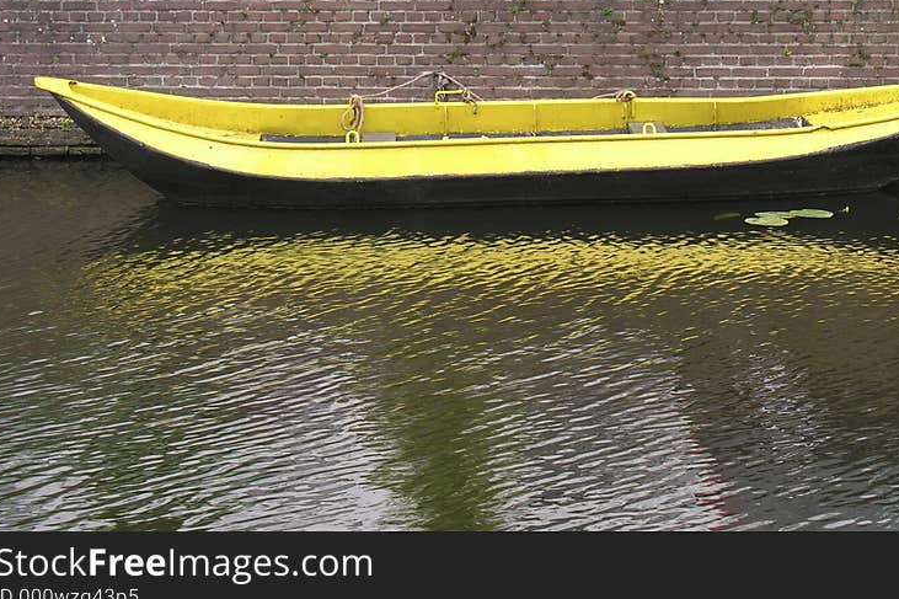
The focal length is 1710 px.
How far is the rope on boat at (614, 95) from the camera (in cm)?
1452.3
